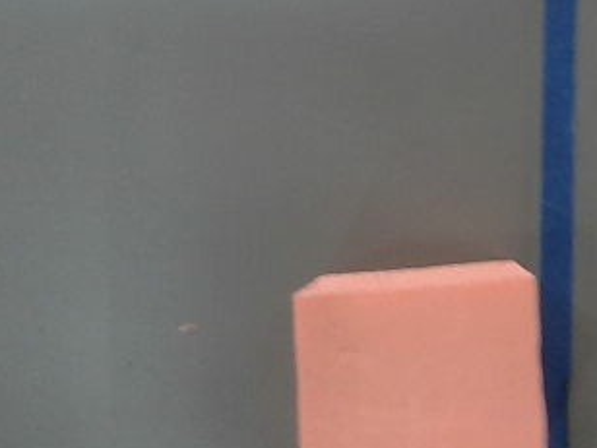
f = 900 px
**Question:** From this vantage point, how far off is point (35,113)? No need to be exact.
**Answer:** About 11 in

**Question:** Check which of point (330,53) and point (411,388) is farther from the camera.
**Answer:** Point (330,53)

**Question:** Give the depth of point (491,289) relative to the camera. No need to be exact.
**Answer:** About 8 in

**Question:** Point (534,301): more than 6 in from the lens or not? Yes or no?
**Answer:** Yes

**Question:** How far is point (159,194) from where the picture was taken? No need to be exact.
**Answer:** About 11 in

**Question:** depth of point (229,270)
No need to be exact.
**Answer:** About 11 in

